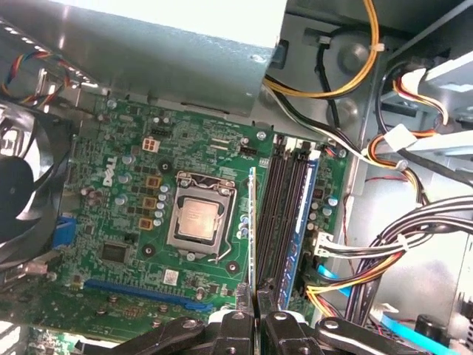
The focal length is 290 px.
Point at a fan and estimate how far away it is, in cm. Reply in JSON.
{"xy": [35, 137], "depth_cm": 17.7}
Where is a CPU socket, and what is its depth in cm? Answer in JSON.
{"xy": [204, 201], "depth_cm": 25.1}
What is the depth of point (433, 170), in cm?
19.5
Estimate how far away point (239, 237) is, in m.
0.259
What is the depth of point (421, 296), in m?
0.287
